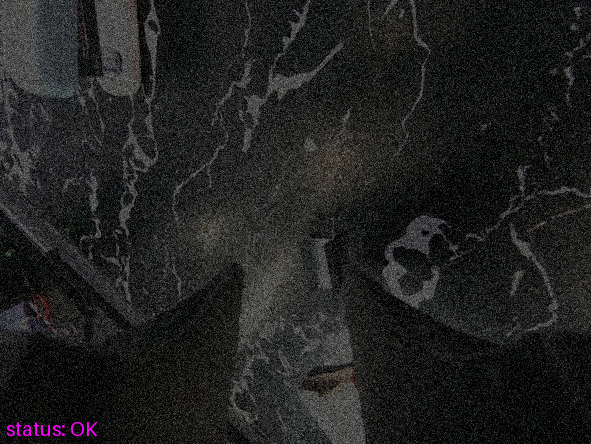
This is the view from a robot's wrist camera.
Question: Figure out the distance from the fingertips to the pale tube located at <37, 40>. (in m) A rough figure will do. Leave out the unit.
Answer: 0.14

